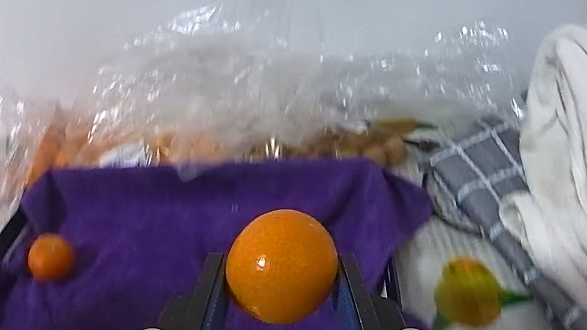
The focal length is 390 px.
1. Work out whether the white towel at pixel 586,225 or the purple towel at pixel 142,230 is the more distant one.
The purple towel.
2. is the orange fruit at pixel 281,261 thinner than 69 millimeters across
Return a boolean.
True
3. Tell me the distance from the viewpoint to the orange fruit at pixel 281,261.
100 millimeters.
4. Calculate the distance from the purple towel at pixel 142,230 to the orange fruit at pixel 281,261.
250 millimeters.
